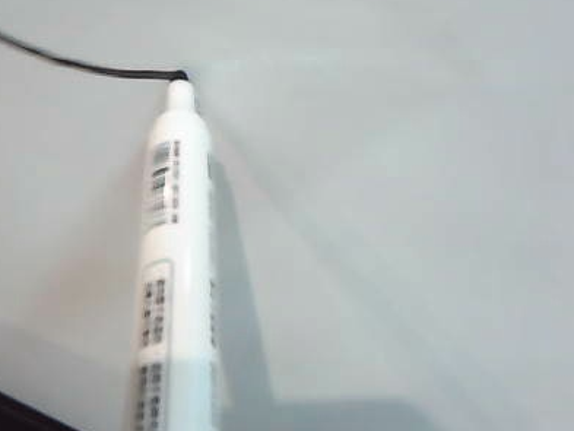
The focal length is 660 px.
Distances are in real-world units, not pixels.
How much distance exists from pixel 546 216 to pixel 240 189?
0.08 meters

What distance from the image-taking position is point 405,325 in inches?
7.33

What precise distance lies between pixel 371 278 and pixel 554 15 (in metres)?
0.08

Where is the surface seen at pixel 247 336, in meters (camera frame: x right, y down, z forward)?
(-0.013, 0.039, 0.213)

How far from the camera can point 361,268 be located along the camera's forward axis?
18.1 cm

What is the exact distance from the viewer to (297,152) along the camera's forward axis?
168 millimetres

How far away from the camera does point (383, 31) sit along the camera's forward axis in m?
0.14

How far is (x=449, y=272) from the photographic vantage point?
0.17m

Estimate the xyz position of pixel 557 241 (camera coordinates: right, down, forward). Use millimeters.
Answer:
(61, 6, 156)

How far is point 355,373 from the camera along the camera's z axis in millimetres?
204

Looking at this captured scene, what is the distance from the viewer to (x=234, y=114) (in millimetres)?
169

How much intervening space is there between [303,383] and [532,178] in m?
0.10

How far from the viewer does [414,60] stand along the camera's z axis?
0.476 ft

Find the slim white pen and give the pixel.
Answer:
[170, 301]

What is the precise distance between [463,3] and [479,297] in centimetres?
7.4

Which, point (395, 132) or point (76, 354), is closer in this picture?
point (395, 132)

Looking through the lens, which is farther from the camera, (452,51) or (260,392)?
(260,392)
